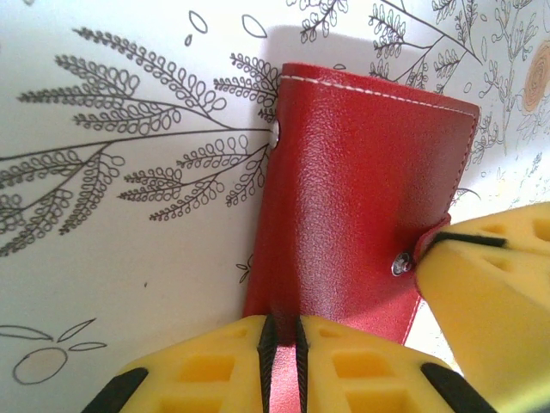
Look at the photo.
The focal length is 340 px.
Pointing the fingers straight at the metal snap at (400, 266) calls for a shift of 4.0 cm to the right and 0.4 cm up.
Looking down the gripper's axis, the fingertips are behind the metal snap at (400, 266) by 2.5 cm.
